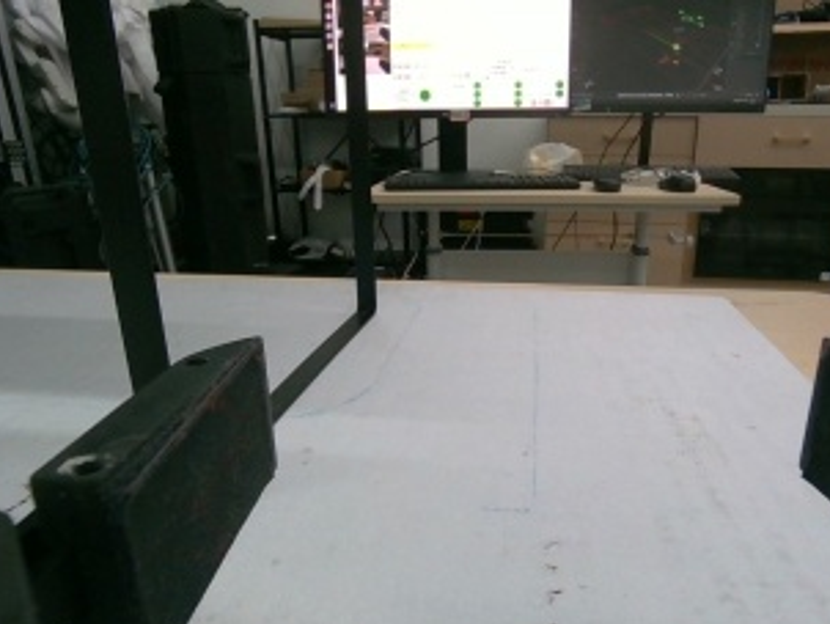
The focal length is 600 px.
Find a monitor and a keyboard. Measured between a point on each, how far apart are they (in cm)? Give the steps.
Monitor: pixel (669, 56), depth ≈ 143.7 cm
Keyboard: pixel (421, 180), depth ≈ 135.6 cm
Gap in the image plane ≈ 67.1 cm
Depth gap = 143.7 - 135.6 = 8.1 cm
Distance = √(gap in the image plane² + depth gap²) = √(67.1² + 8.1²) = 67.6 cm
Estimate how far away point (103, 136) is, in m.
0.140
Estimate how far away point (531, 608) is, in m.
0.144
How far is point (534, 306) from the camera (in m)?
0.376
